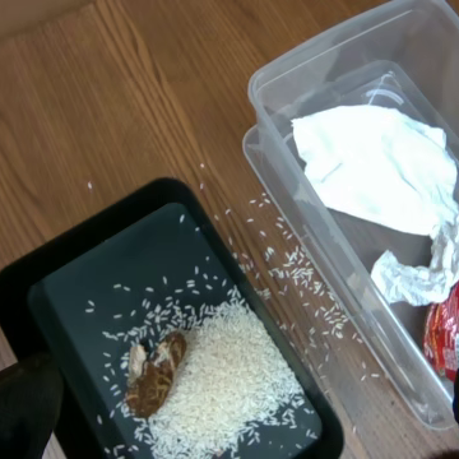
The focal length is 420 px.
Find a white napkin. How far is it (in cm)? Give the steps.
Pixel: (381, 167)
Endpoints: (346, 107), (454, 283)
Size in pixels = sqrt((454 - 346)^2 + (283 - 107)^2) = 206 px
True size: about 19.3 cm
Distance = focal length * true size / size in pixels = 420 * 19.3 / 206 = 39.3 cm
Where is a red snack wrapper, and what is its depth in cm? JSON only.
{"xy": [453, 333], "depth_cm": 35.8}
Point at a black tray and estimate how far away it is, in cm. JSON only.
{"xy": [133, 246], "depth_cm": 38.5}
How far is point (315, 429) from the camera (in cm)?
35.2
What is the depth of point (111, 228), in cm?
38.3
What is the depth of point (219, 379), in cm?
35.7
